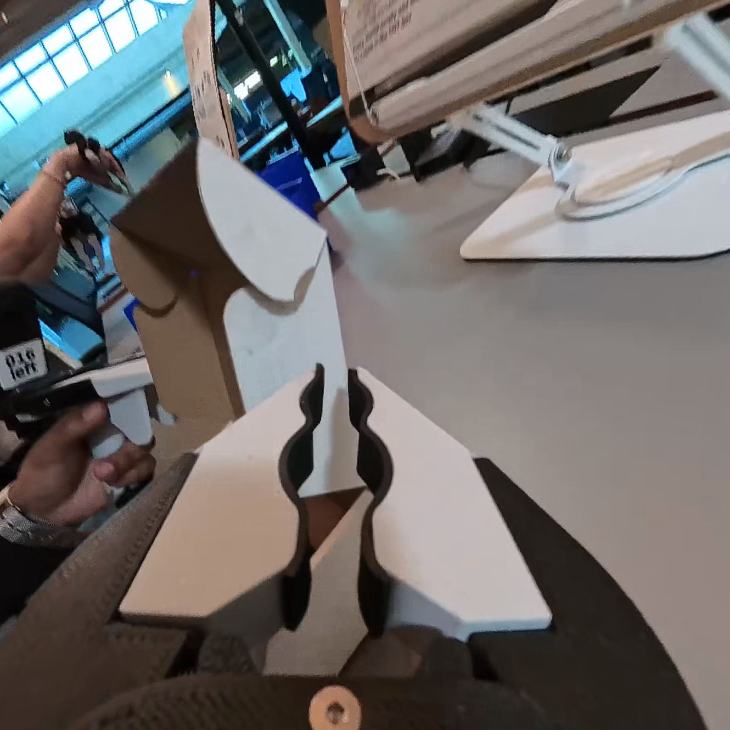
Q1. Is it the surface at (266, 574) or the surface at (669, 371) that's closer to the camera?
A1. surface at (266, 574)

Q2. Estimate the distance from the camera to the surface at (166, 442). Measure in inches. Roughly is fine.
A2. 19

Q3. Not the pixel distance, the real one: how far is the surface at (266, 574) from the surface at (93, 458), in inches? Roughly is fine.
A3. 14

Q4. Does the surface at (539, 548) sit beyond the 5 inches mark from the camera? Yes or no?
A4. No

Q5. For this photo, is the surface at (86, 248) or the surface at (93, 458) closer to the camera?
A5. surface at (93, 458)

Q6. Could you work out the distance between the surface at (669, 371) and the surface at (539, 548), in inches? Roughly is fine.
A6. 7

Q7. Depth estimate for the surface at (453, 348), please. Measure in inches. Roughly is fine.
A7. 13

Q8. So how far is the surface at (86, 248) from the surface at (453, 348), in inches? Roughly is fine.
A8. 77

